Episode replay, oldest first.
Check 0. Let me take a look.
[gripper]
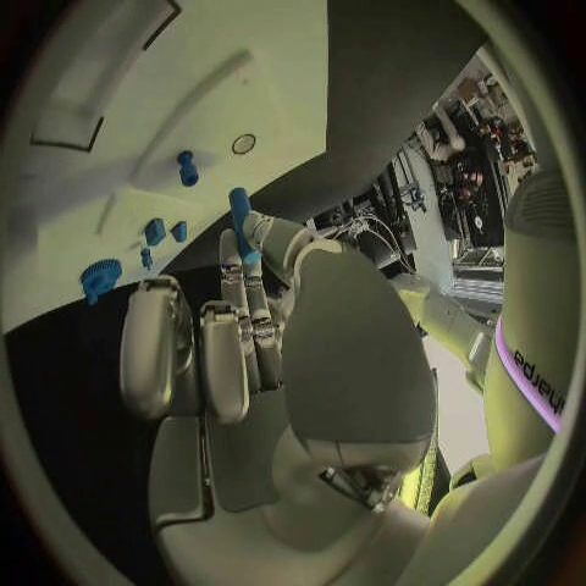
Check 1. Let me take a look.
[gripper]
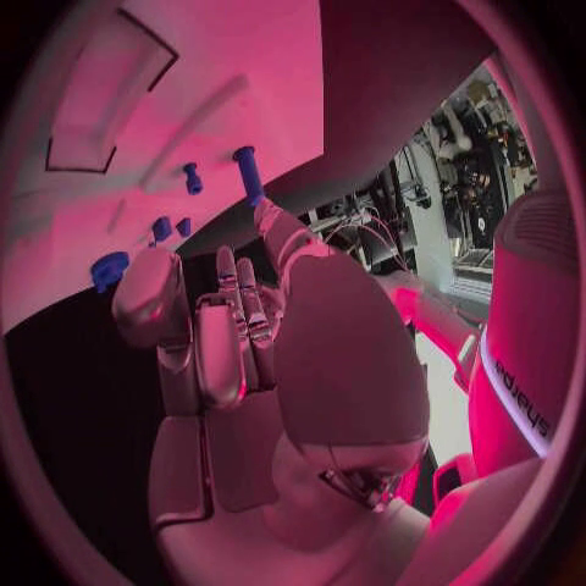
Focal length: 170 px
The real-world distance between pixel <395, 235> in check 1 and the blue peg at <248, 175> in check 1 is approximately 0.576 metres.
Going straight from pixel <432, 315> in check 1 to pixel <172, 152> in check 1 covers 0.547 metres.
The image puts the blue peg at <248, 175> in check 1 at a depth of 0.127 metres.
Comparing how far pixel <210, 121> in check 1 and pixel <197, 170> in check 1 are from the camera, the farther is pixel <197, 170> in check 1.
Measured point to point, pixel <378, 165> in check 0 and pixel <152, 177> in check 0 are 0.438 metres apart.
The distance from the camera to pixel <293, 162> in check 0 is 0.197 metres.
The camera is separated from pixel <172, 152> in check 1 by 0.086 metres.
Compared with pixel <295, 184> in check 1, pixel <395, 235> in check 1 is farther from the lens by 0.220 metres.
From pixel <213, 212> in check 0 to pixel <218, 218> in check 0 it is 0.027 metres.
